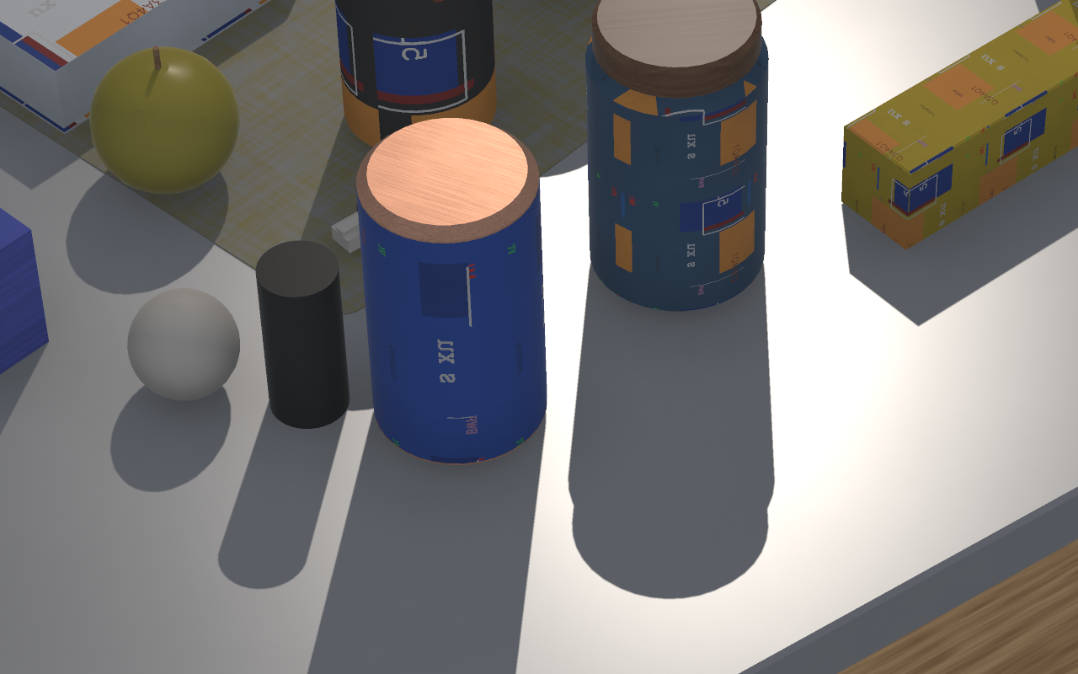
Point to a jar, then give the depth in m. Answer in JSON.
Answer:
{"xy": [677, 149], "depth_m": 1.448}

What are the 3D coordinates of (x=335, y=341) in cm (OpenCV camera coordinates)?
(-7.6, 0.2, 145.1)

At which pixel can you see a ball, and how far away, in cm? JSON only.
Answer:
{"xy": [184, 344], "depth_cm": 145.6}

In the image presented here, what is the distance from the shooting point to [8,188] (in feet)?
5.172

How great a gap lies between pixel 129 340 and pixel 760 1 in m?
0.339

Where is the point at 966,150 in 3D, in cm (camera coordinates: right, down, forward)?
(16.8, -7.3, 152.4)

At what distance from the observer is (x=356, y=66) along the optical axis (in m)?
1.555

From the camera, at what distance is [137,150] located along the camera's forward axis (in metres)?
1.535

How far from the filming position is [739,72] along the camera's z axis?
143.8 centimetres

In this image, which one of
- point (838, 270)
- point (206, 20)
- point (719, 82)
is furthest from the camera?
point (206, 20)

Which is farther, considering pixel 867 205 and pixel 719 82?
pixel 867 205

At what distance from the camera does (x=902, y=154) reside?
1.515 metres

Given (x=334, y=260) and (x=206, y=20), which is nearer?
(x=334, y=260)

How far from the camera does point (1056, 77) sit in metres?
1.545

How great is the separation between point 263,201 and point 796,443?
0.251m

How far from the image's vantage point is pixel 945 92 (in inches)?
60.66

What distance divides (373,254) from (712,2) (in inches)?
6.56

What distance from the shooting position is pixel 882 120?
1.530 meters

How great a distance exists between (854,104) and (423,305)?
0.279 m
